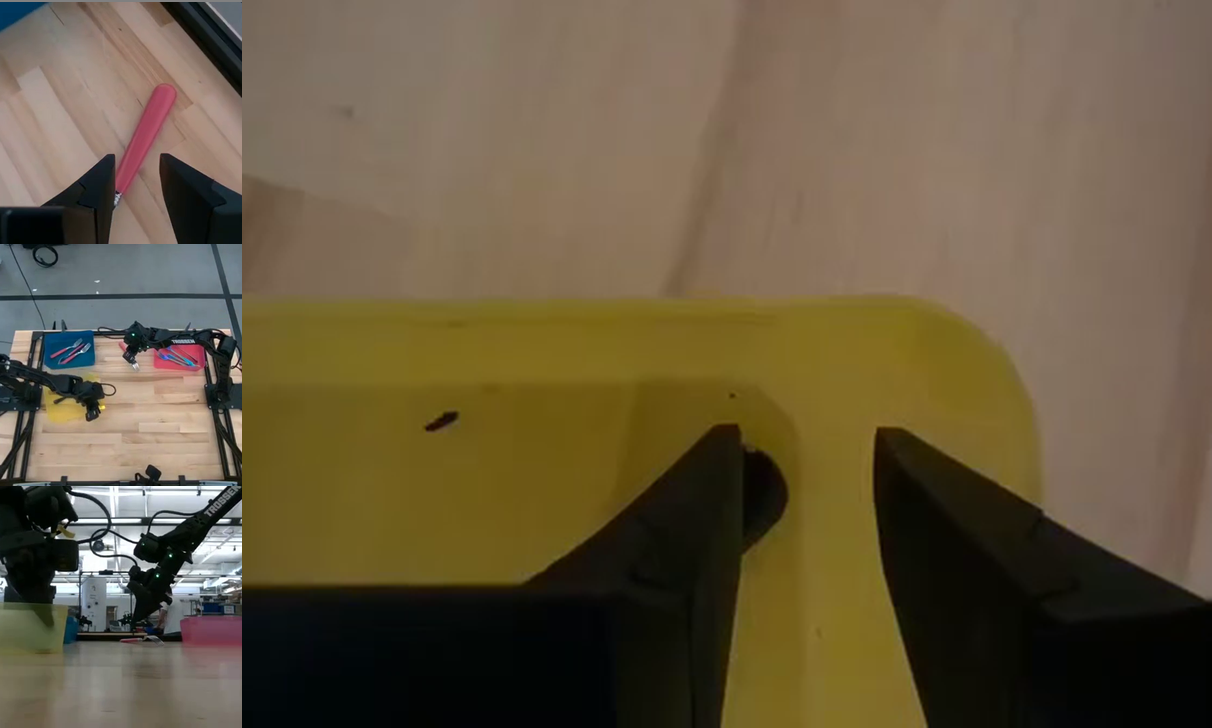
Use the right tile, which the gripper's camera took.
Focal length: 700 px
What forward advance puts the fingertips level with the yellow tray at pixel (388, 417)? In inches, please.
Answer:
0.8 inches
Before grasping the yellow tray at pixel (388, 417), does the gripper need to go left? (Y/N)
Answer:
Y
